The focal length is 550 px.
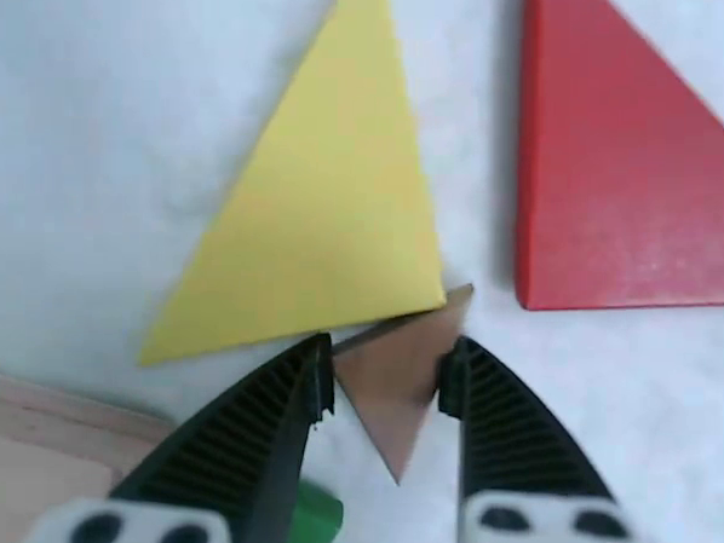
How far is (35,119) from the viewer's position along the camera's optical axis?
11.5 centimetres

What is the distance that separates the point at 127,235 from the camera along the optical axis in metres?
0.122

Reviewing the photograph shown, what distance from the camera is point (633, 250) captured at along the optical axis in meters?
0.109

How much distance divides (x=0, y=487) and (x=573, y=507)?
144mm

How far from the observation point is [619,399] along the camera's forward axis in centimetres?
12.6

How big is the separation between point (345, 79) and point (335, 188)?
0.069 ft

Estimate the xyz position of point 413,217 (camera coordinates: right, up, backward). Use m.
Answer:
(0.011, 0.011, -0.113)

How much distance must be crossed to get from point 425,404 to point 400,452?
0.044 feet

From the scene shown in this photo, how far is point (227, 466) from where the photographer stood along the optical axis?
0.088 metres

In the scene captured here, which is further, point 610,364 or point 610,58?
point 610,364

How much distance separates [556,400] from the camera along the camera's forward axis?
0.127 m

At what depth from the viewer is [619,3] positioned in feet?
0.329

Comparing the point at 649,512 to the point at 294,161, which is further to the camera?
the point at 649,512

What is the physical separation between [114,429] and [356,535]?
0.217 feet

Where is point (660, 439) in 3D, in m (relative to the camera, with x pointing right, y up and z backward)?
(0.068, -0.038, -0.128)

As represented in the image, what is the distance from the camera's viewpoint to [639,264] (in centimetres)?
11.0
